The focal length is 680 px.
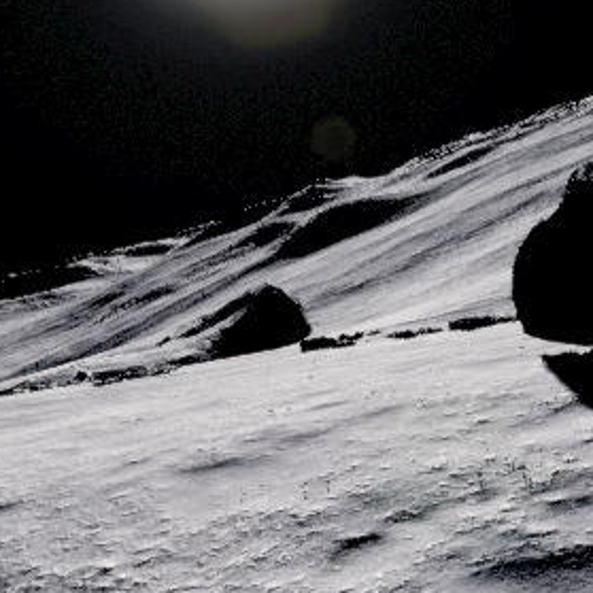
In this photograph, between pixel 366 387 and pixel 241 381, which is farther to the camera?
pixel 241 381

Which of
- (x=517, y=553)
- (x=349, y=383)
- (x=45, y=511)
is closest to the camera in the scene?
(x=517, y=553)

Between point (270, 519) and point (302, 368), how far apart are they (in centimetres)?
816

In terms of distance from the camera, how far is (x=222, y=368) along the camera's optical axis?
769 inches

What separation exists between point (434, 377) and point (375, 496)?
12.9 ft

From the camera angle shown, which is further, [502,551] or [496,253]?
[496,253]

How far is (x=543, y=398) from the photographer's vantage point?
6.78 m

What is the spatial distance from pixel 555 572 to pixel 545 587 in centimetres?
14

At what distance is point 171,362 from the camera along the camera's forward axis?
1753 inches

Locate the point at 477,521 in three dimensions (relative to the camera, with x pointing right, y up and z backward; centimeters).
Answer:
(119, -143, -452)

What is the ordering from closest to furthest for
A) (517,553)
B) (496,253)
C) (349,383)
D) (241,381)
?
(517,553)
(349,383)
(241,381)
(496,253)

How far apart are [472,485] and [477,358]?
16.7 ft

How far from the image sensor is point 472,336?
13306 mm

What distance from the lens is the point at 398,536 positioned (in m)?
4.61

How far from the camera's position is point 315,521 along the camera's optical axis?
17.1 ft

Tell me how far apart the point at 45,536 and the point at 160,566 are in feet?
5.75

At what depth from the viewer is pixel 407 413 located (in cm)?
745

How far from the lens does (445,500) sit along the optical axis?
16.3 ft

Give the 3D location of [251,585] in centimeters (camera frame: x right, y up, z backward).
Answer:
(-24, -174, -449)

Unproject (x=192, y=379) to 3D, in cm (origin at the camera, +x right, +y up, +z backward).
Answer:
(-241, -191, -1720)

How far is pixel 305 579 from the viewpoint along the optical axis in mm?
4384

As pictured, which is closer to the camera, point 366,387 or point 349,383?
point 366,387

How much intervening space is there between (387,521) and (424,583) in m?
0.91
